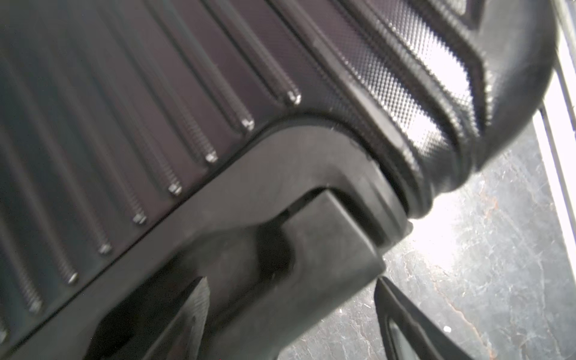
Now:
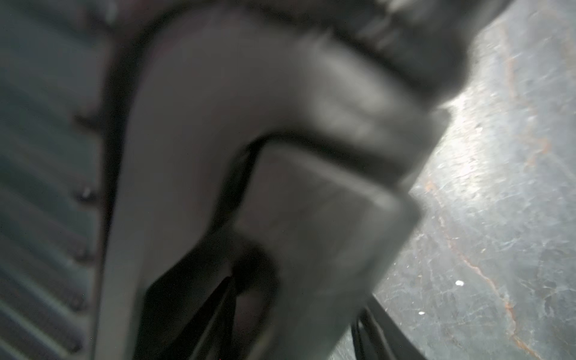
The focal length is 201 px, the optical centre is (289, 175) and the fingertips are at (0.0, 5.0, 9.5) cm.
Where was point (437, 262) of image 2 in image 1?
[426, 305]
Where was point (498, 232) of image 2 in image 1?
[473, 276]
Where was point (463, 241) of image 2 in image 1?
[446, 284]
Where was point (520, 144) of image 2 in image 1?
[478, 200]
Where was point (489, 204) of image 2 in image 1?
[463, 249]
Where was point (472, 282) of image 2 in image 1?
[458, 328]
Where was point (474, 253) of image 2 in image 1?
[456, 296]
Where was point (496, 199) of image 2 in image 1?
[467, 245]
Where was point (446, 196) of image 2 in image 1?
[429, 239]
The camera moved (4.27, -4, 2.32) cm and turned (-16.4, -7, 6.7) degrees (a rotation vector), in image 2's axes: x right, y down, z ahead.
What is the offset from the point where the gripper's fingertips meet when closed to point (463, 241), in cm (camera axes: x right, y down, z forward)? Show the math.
Same point in image 1: (446, 284)
Lens distortion: small, but non-square pixels can throw off triangulation
Depth ≈ 23.0 cm
Right of the camera ≈ 20.0 cm
Down from the camera ≈ 7.1 cm
From the fingertips = (right, down, depth) - fingertips = (20.0, 7.1, 23.0) - (0.0, 5.0, 9.5) = (20.0, 2.1, 13.5) cm
Between the fingers? no
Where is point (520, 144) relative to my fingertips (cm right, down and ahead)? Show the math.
Same point in image 1: (478, 200)
Lens distortion: small, but non-square pixels can throw off triangulation
Depth ≈ 20.0 cm
Right of the camera ≈ 23.0 cm
Down from the camera ≈ -2.9 cm
From the fingertips = (right, down, depth) - fingertips = (23.0, -2.9, 20.0) - (0.0, 5.0, 9.5) = (23.0, -7.9, 10.5) cm
Between the fingers? no
